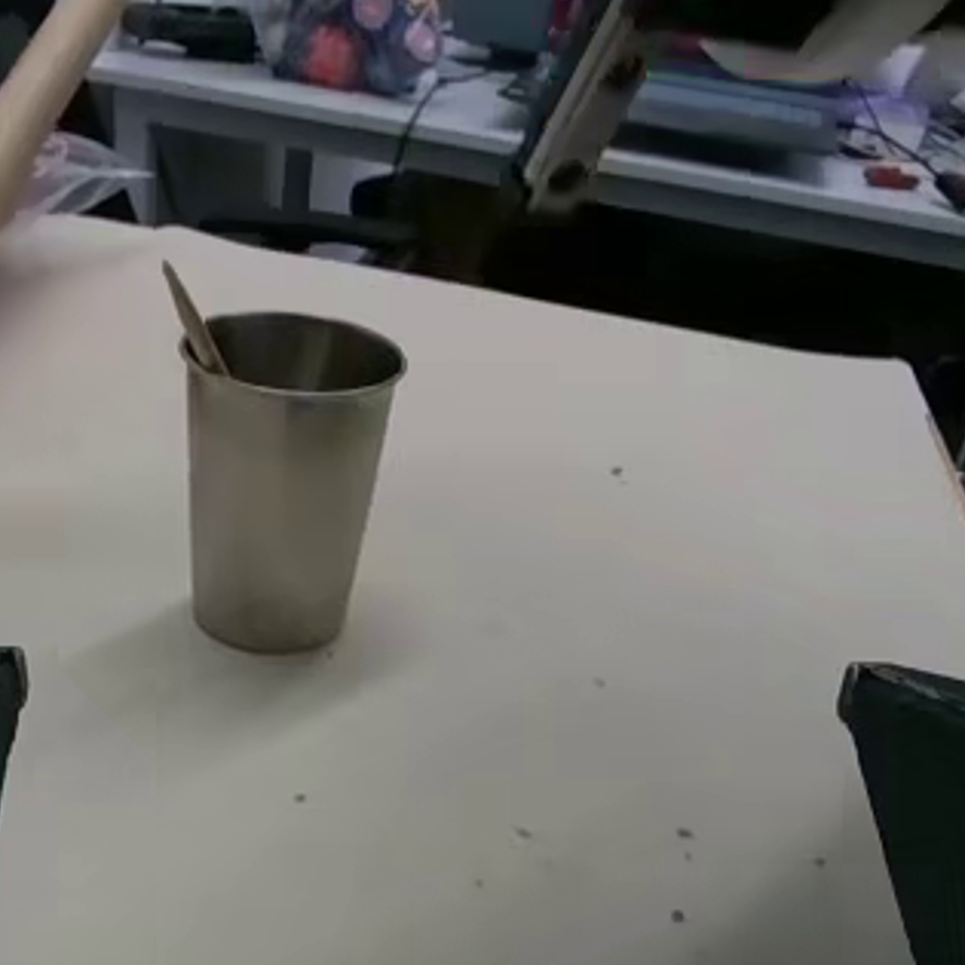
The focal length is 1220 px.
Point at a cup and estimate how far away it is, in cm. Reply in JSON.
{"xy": [283, 482], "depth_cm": 32.6}
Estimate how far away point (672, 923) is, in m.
0.275
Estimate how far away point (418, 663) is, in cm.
35.7
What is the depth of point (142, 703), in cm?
32.6
